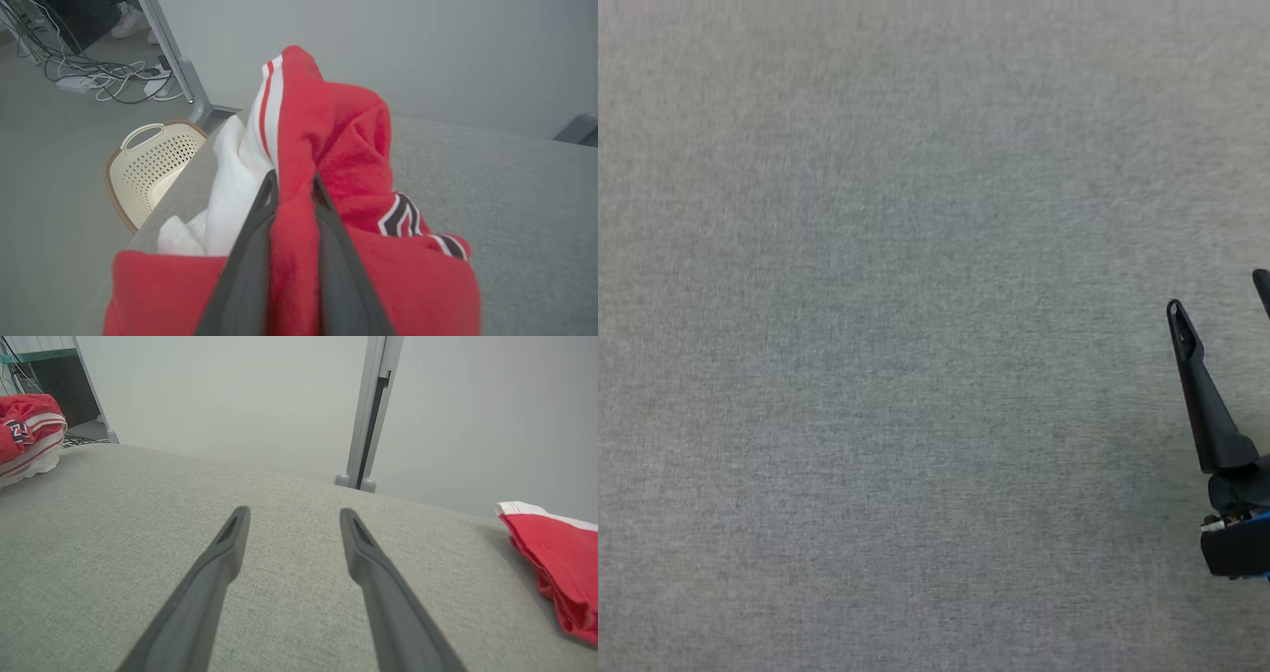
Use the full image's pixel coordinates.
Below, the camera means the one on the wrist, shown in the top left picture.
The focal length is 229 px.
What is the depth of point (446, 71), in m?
0.442
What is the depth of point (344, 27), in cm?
44.3
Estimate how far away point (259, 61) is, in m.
0.566
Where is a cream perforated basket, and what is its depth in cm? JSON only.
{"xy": [150, 163], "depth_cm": 62.5}
